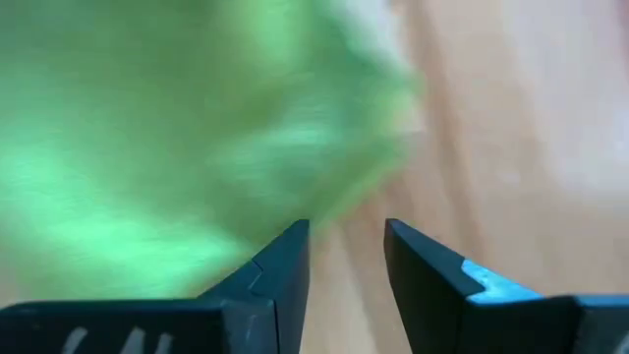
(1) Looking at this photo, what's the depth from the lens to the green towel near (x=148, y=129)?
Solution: 123 millimetres
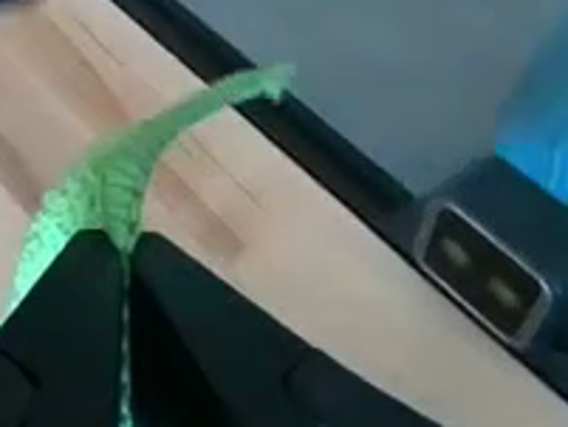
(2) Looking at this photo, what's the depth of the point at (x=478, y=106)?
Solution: 1360 millimetres
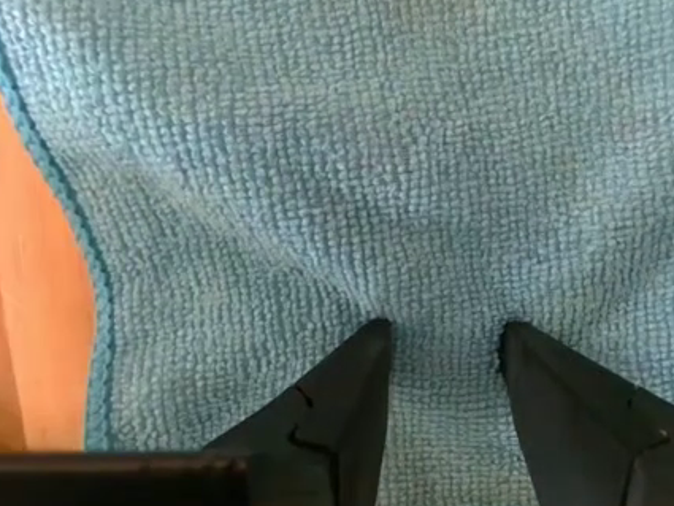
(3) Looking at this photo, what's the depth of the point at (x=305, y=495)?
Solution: 46 millimetres
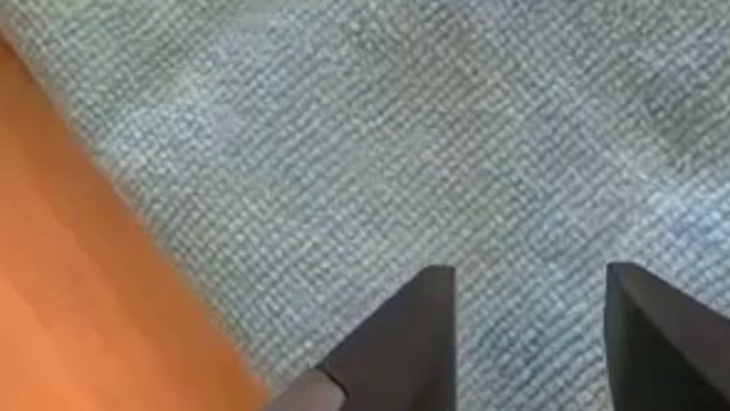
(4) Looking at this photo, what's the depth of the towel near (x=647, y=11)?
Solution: 122 millimetres
